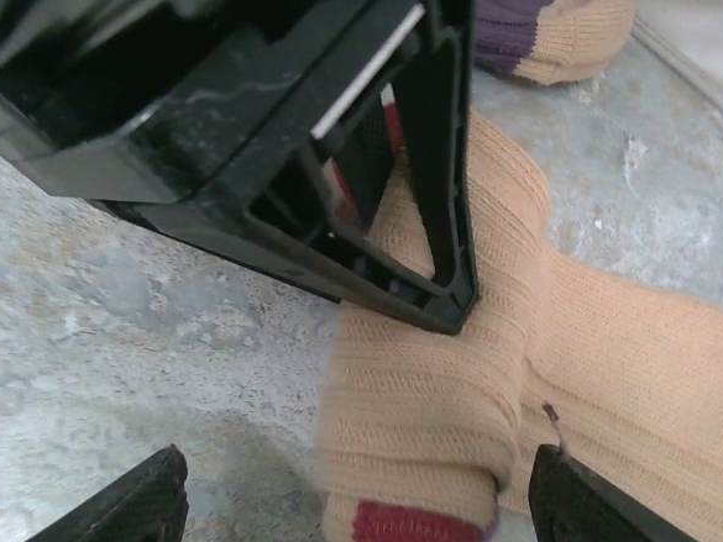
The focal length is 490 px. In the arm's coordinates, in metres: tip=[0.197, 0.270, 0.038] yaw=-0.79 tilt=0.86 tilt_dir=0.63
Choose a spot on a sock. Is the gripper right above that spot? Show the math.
Sock: pixel (548, 42)
Where the gripper would land: (357, 473)
Offset right in the picture ≈ 0.068 m
Offset up in the picture ≈ 0.138 m
Picture right, in the arm's axes = (cos(yaw), sin(yaw)) = (cos(-0.79), sin(-0.79)) = (0.704, -0.710)
Picture up, in the arm's axes = (-sin(yaw), cos(yaw)) = (0.710, 0.704)
Move = offset right × picture right + offset up × picture up = 0.068 × (0.704, -0.710) + 0.138 × (0.710, 0.704) = (0.146, 0.049) m
New position = tip + move = (0.197, 0.270) + (0.146, 0.049) = (0.343, 0.319) m
Distance to move = √(0.146² + 0.049²) = 0.154 m
Lined up (within 0.02 m)? 0.154 ≥ 0.02, so no
